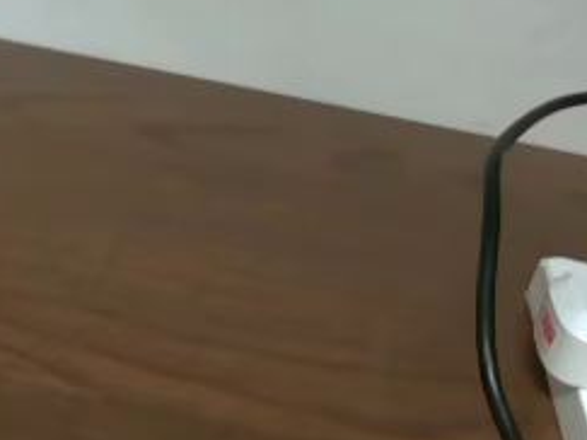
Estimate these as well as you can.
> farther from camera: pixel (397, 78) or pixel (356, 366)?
Pixel (397, 78)
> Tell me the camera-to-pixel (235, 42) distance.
611 millimetres
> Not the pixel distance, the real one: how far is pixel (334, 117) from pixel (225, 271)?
223 millimetres
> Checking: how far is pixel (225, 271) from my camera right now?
413 millimetres
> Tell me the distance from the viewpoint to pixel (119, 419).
319 millimetres
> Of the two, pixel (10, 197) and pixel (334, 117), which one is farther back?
Pixel (334, 117)
